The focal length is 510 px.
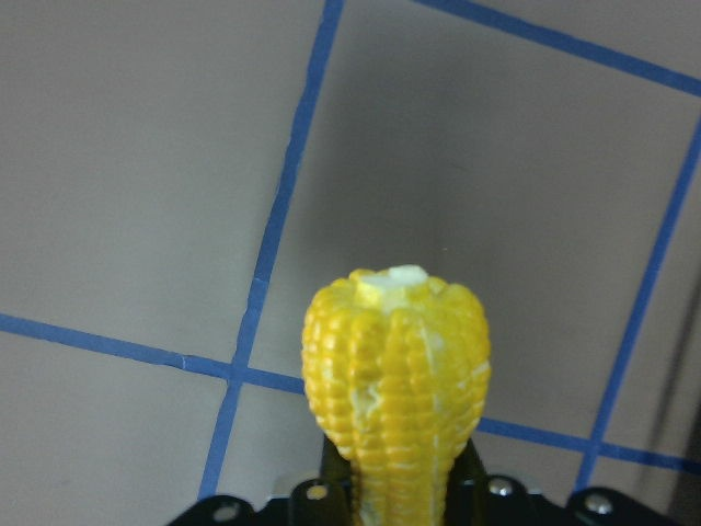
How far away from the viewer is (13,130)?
28.0 cm

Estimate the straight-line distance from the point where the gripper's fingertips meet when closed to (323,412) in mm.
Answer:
46

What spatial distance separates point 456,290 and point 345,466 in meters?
0.052

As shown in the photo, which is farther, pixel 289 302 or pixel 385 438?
pixel 289 302

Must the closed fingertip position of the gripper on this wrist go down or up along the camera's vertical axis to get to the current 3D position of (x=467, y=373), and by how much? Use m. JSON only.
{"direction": "up", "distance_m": 0.031}

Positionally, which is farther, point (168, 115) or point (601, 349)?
point (601, 349)

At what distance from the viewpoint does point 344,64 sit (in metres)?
0.290

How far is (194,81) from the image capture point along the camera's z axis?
0.285 m

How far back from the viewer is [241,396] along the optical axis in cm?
31.1

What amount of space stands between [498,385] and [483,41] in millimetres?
211

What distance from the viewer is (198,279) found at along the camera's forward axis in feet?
0.982

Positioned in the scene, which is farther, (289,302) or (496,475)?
(289,302)

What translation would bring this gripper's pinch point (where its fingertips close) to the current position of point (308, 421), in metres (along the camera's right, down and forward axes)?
(-0.041, 0.040, 0.157)

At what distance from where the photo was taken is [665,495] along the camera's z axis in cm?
35.2

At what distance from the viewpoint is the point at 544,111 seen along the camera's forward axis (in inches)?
12.00

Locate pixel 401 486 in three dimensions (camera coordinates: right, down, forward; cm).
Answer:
(1.2, 5.4, 12.5)

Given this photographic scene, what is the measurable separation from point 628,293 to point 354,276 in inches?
10.24

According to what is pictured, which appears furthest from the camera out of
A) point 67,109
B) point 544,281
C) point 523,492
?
point 544,281

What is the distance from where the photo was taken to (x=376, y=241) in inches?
12.09

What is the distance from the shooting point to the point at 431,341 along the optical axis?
4.70 inches

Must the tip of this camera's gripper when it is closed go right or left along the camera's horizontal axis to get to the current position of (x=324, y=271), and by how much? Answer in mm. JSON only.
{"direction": "left", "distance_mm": 30}

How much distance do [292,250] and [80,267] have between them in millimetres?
122

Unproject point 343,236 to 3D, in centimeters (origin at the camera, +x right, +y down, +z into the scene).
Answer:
(-0.6, -1.7, 30.4)

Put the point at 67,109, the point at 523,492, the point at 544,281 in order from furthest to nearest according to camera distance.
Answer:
the point at 544,281 → the point at 67,109 → the point at 523,492

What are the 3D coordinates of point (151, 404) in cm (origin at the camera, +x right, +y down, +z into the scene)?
(-12.2, 8.4, 30.6)

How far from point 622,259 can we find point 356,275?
0.252 metres

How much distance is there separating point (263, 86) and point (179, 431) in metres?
0.212
